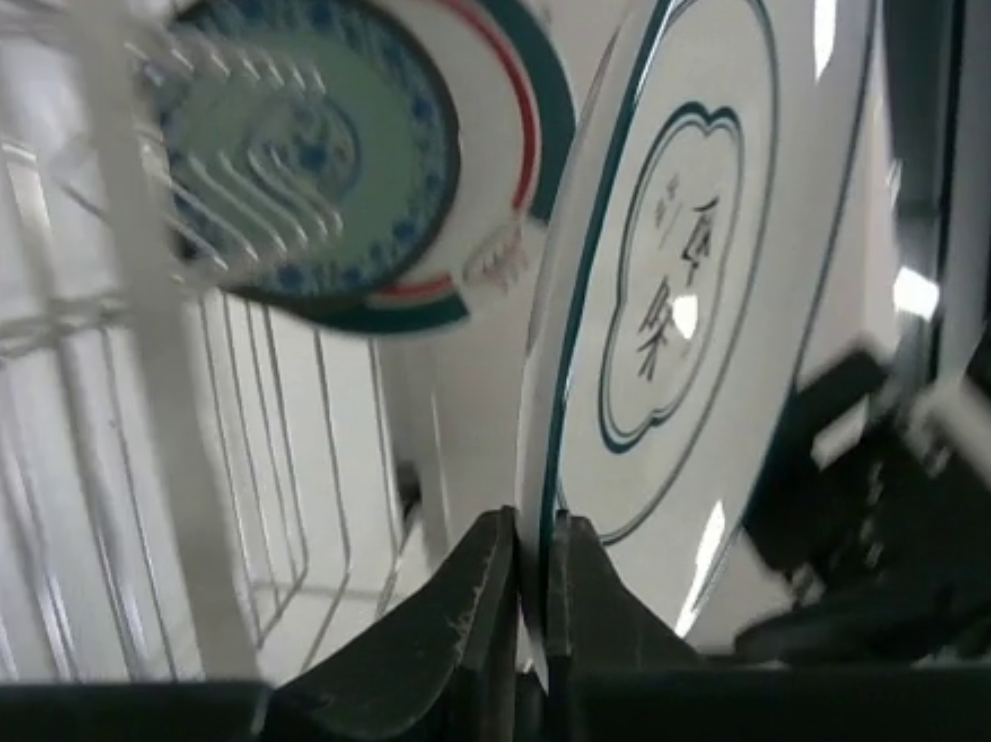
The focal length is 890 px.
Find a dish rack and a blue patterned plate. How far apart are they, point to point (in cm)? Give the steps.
Dish rack: pixel (118, 474), depth ≈ 38.0 cm
Blue patterned plate: pixel (369, 147), depth ≈ 42.5 cm
Gap across the image ≈ 18.3 cm
Depth gap = 42.5 − 38.0 = 4.5 cm
Straight-line distance = √(gap across the image² + depth gap²) = √(18.3² + 4.5²) = 18.8 cm
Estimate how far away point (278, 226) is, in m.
0.423
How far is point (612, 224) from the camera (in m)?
0.161
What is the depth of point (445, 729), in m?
0.063
